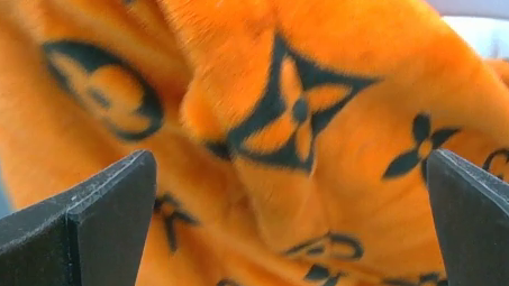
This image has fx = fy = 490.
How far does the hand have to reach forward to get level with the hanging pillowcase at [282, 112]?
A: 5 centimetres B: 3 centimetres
B: 3 centimetres
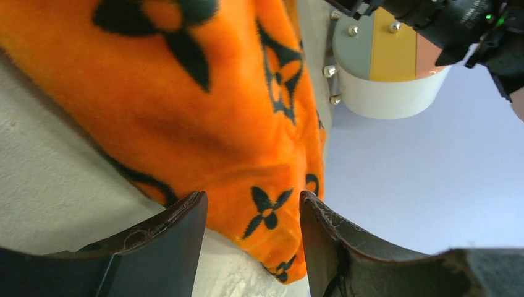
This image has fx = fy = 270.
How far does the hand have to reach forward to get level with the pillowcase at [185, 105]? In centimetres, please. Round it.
1 centimetre
